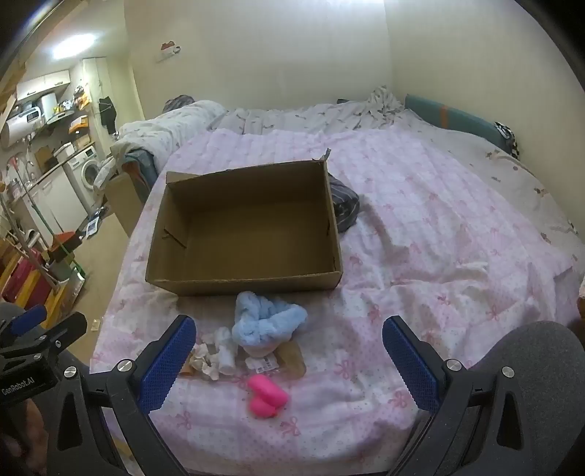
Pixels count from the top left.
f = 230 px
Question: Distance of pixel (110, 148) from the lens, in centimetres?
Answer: 52.5 cm

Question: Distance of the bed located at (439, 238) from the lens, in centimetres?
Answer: 36.1 cm

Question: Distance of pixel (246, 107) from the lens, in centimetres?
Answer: 146.6 cm

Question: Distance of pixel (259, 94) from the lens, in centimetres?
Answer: 140.6 cm

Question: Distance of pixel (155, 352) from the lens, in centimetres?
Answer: 7.2 cm

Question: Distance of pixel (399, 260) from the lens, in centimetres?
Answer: 36.0 cm

